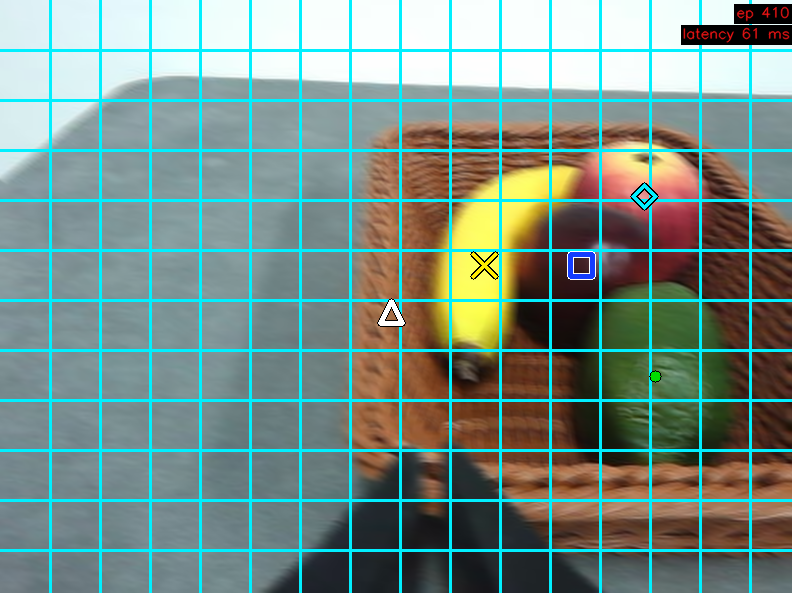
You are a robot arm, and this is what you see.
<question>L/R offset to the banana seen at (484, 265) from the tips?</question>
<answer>right 2.2 cm</answer>
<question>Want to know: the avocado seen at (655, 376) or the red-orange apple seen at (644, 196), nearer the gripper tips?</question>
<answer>the avocado</answer>
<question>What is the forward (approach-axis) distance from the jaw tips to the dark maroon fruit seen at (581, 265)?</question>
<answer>~18.8 cm</answer>
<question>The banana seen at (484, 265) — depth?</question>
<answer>~32.3 cm</answer>
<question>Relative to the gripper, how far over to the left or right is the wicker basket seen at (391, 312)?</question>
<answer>left 1.7 cm</answer>
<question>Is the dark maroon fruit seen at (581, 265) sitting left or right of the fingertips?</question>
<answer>right</answer>
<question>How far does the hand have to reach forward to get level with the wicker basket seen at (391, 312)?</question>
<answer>~14.7 cm</answer>
